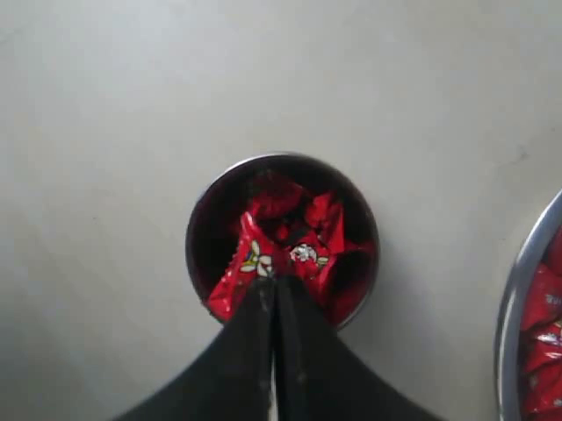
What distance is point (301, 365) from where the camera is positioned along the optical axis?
0.246 ft

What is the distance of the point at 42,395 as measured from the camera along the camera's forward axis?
241 mm

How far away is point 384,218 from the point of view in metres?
0.223

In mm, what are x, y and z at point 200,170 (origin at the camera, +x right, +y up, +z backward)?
(-43, 12, -235)

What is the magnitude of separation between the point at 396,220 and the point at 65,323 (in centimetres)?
18.8

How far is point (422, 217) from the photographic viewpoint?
0.221 m

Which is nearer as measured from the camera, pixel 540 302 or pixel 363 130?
pixel 540 302

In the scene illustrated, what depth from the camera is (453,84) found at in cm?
22.3

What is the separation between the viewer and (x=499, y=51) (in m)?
0.222

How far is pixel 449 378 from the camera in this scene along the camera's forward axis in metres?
0.218

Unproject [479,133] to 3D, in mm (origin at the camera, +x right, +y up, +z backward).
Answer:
(101, 30, -220)

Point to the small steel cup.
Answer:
[204, 229]

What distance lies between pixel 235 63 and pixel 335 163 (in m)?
0.076

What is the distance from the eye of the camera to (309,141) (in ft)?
0.752

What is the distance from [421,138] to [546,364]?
0.386 feet

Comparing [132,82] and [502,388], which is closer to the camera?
[502,388]

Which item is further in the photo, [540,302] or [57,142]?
[57,142]

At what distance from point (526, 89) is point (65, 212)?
0.252 metres
